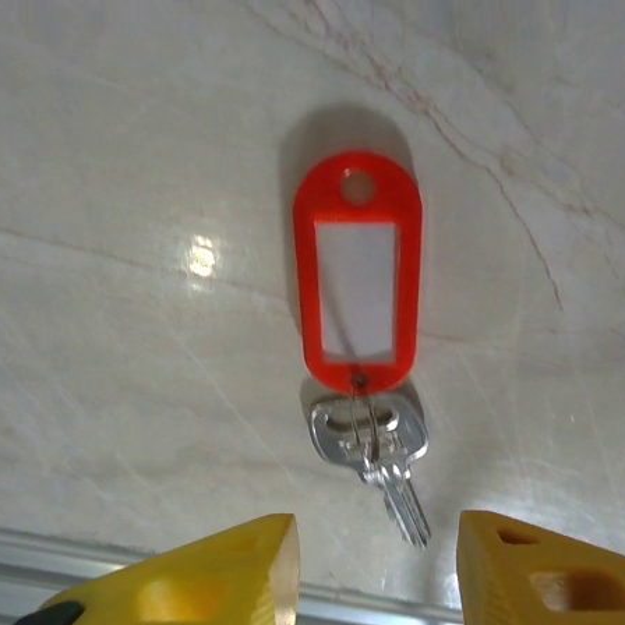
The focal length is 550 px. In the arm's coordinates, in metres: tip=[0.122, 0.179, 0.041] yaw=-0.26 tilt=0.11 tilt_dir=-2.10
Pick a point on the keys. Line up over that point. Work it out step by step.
Keys: pixel (371, 442)
Going straight down, the gripper lands at: (378, 420)
Error right in the image ≈ -0.001 m
Error up in the image ≈ -0.008 m
Image right, in the arm's axes = (cos(yaw), sin(yaw)) = (cos(-0.26), sin(-0.26)) = (0.966, -0.257)
Image up, in the arm's axes = (-sin(yaw), cos(yaw)) = (0.257, 0.966)
Move = error right · image right + error up · image up = -0.001 · (0.966, -0.257) + (-0.008) · (0.257, 0.966) = (-0.003, -0.007) m
Goal = tip + move = (0.122, 0.179) + (-0.003, -0.007) = (0.119, 0.172) m
Length of the move = √((-0.003)² + (-0.007)²) = 0.008 m
Already lined up (within 0.02 m)? 0.008 < 0.02, so yes
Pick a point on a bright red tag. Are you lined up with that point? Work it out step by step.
Bright red tag: pixel (356, 286)
Going straight down, the gripper lands at: (378, 420)
Error right in the image ≈ -0.004 m
Error up in the image ≈ 0.032 m
Image right, in the arm's axes = (cos(yaw), sin(yaw)) = (cos(-0.26), sin(-0.26)) = (0.966, -0.257)
Image up, in the arm's axes = (-sin(yaw), cos(yaw)) = (0.257, 0.966)
Move = error right · image right + error up · image up = -0.004 · (0.966, -0.257) + 0.032 · (0.257, 0.966) = (0.004, 0.032) m
Goal = tip + move = (0.122, 0.179) + (0.004, 0.032) = (0.126, 0.211) m
Length of the move = √(0.004² + 0.032²) = 0.032 m
Lined up (within 0.02 m)? 0.032 ≥ 0.02, so no
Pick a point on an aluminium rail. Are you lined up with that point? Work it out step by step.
Aluminium rail: pixel (346, 615)
Going straight down, the gripper lands at: (378, 420)
Error right in the image ≈ -0.010 m
Error up in the image ≈ -0.082 m
Image right, in the arm's axes = (cos(yaw), sin(yaw)) = (cos(-0.26), sin(-0.26)) = (0.966, -0.257)
Image up, in the arm's axes = (-sin(yaw), cos(yaw)) = (0.257, 0.966)
Move = error right · image right + error up · image up = -0.010 · (0.966, -0.257) + (-0.082) · (0.257, 0.966) = (-0.031, -0.077) m
Goal = tip + move = (0.122, 0.179) + (-0.031, -0.077) = (0.091, 0.102) m
Length of the move = √((-0.031)² + (-0.077)²) = 0.083 m
Lined up (within 0.02 m)? 0.083 ≥ 0.02, so no
